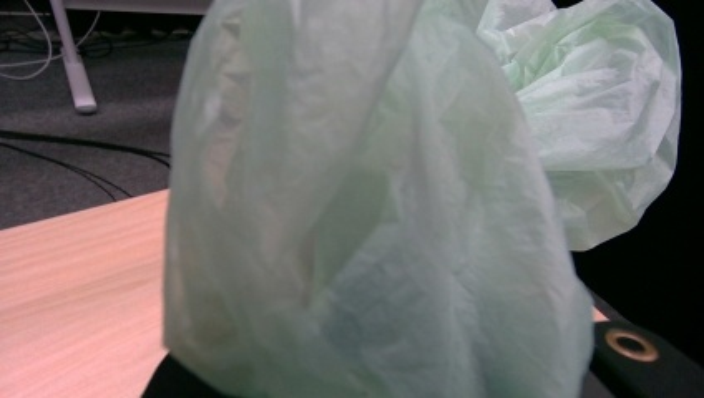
Report the depth value at the spot at pixel (75, 380). Roughly is fine. Use a full sentence.
The range from the camera to the spot at pixel (75, 380) is 28 cm.

which one closer to camera, the spot at pixel (143, 125) or the spot at pixel (75, 208)? Use a full sentence.
In the depth comparison of the spot at pixel (143, 125) and the spot at pixel (75, 208), the closer one is the spot at pixel (75, 208).

I'm trying to tell which is farther from the camera, the spot at pixel (132, 77) or the spot at pixel (85, 150). Use a full sentence.
Out of the spot at pixel (132, 77) and the spot at pixel (85, 150), the one further from the camera is the spot at pixel (132, 77).

From the camera, how far is the spot at pixel (62, 354)? Roughly is fine. Use a full sentence.
Looking through the camera, the spot at pixel (62, 354) is about 29 cm away.

Are the camera and the spot at pixel (30, 310) more than 50 cm apart?
no

For the log: distance between the spot at pixel (62, 354) and the spot at pixel (143, 125)? Roughly is fine. Use a full sentence.
In the real scene, the spot at pixel (62, 354) and the spot at pixel (143, 125) are separated by 136 cm, point to point.

How long would a straight line from the spot at pixel (85, 150) to the spot at pixel (75, 380) be? Roughly is fine. Use a full sentence.
The actual distance between the spot at pixel (85, 150) and the spot at pixel (75, 380) is close to 127 cm.

